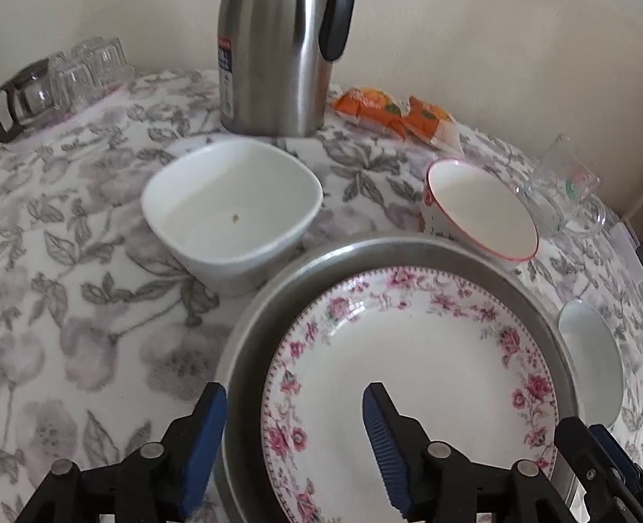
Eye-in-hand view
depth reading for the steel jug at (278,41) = 0.248 metres
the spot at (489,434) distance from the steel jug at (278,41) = 0.360 metres
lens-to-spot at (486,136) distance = 0.453 metres
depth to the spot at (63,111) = 0.325 metres
